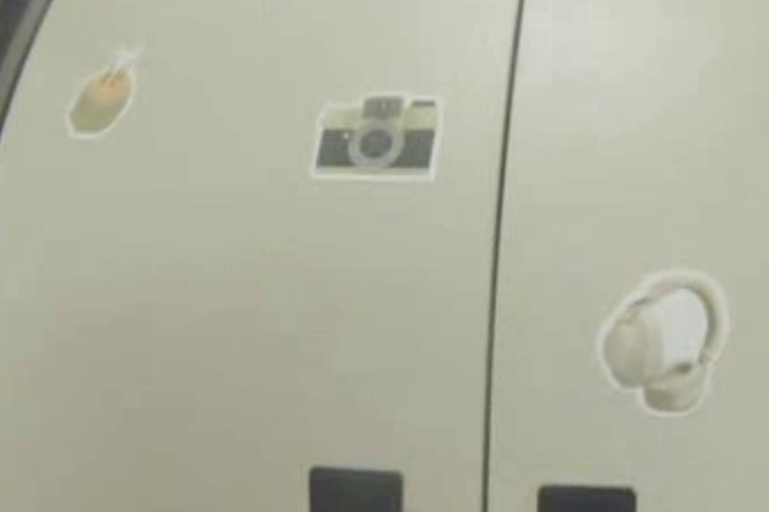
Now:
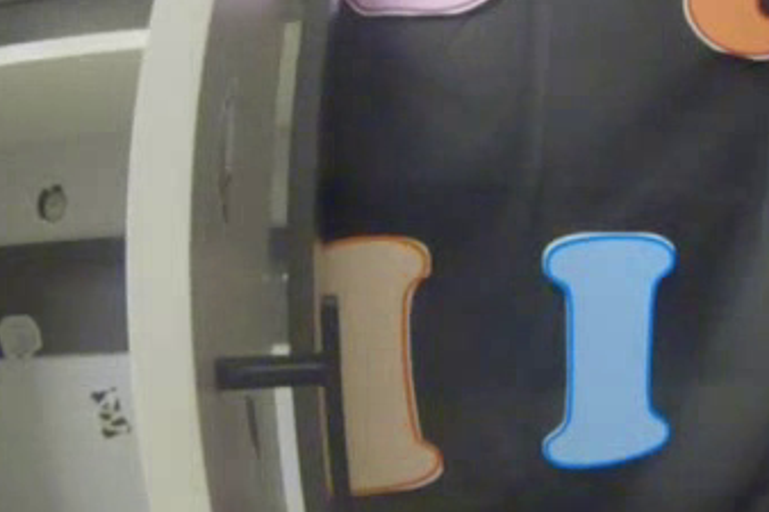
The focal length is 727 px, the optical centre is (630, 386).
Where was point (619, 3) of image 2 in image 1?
out of view
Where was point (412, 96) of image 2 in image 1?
out of view
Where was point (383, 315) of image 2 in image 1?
out of view
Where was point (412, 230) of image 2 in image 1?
out of view
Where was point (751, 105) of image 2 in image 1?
out of view
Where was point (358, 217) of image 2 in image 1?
out of view
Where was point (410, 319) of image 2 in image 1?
out of view
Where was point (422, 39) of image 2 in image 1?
out of view
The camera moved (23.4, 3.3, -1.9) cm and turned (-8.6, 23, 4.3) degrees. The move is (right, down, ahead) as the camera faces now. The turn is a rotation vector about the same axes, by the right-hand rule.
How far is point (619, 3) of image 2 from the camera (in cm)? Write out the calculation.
Same point in image 1: out of view, so can't triangulate
Estimated depth ≈ 70.3 cm
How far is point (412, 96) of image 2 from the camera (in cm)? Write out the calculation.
Same point in image 1: out of view, so can't triangulate
Estimated depth ≈ 64.4 cm
